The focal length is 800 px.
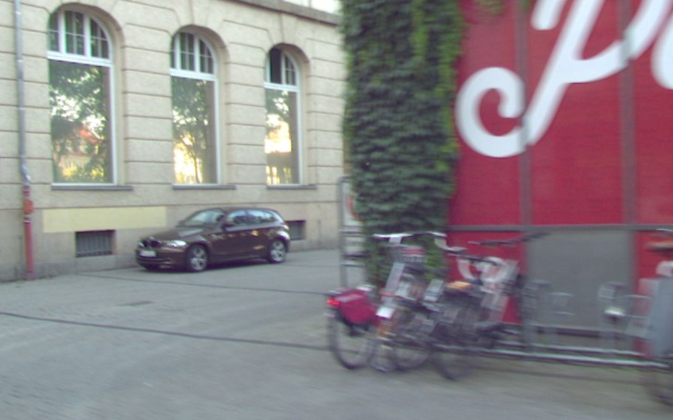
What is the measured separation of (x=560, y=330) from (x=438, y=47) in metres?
3.07

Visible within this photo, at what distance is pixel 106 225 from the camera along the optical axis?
18.5 meters

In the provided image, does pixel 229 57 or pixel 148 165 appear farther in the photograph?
pixel 229 57

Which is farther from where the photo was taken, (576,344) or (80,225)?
(80,225)

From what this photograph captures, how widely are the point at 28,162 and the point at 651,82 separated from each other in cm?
1372

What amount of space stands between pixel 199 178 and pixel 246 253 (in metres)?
3.66

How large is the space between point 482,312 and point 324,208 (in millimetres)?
18098

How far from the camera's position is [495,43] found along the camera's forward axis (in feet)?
26.7

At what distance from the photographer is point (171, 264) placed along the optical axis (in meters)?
17.3

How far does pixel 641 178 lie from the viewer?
721 cm

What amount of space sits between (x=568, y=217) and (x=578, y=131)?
0.81 meters

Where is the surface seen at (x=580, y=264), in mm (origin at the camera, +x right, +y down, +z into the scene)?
(2315, 499, 7600)

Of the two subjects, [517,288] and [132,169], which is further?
[132,169]

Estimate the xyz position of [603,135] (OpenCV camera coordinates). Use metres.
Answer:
(2.46, -0.67, 7.39)

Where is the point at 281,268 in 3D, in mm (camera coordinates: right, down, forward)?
(-1332, 1360, 19071)

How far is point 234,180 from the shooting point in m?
21.8

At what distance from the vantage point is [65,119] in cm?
1830

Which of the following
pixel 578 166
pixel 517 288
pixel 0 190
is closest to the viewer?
pixel 517 288

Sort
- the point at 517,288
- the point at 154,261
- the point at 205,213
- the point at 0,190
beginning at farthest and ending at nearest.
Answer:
the point at 205,213
the point at 154,261
the point at 0,190
the point at 517,288

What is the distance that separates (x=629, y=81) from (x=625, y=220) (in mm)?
1223

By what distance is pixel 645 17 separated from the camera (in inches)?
283

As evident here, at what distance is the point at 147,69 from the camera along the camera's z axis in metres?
19.6

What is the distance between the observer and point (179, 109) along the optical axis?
831 inches
